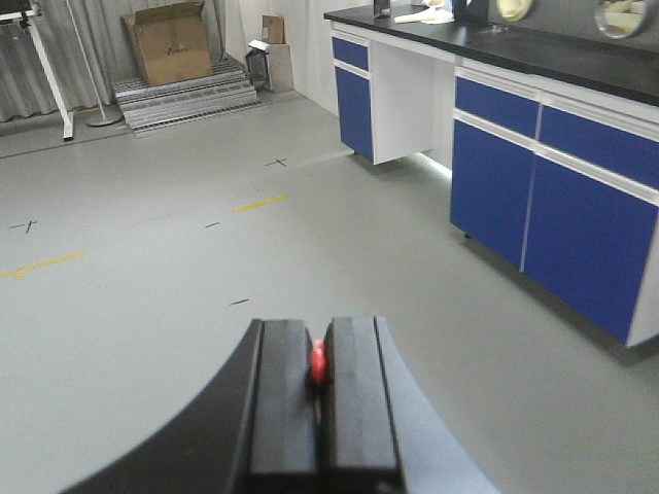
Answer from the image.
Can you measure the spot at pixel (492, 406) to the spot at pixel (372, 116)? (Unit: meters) 1.44
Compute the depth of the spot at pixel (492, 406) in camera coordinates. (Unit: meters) 1.32
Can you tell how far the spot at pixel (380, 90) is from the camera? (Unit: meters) 2.31
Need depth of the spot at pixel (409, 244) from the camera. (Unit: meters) 2.00
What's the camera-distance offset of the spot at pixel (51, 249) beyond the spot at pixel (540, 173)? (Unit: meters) 0.77
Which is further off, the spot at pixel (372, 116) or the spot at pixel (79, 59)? spot at pixel (79, 59)
